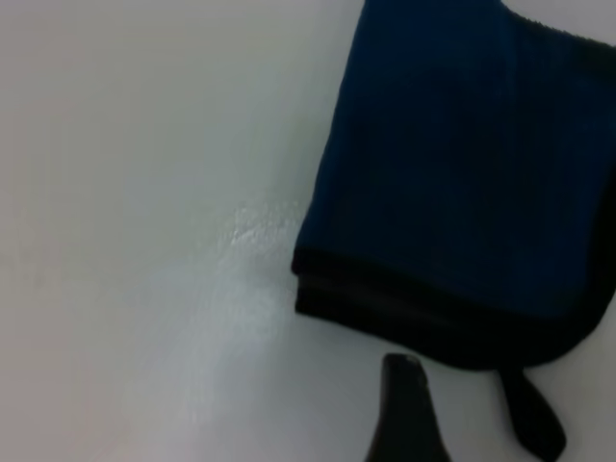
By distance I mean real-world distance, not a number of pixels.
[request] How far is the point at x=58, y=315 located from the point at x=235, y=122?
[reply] Approx. 90 mm
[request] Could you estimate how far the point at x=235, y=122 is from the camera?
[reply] Approx. 211 mm
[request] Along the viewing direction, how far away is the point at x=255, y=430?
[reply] Approx. 201 mm
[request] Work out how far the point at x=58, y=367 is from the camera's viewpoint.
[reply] Approx. 198 mm
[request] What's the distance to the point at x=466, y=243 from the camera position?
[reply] Approx. 203 mm
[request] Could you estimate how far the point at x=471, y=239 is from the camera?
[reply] Approx. 203 mm
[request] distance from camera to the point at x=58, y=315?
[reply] Approx. 199 mm
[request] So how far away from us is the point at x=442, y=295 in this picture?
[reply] Approx. 201 mm
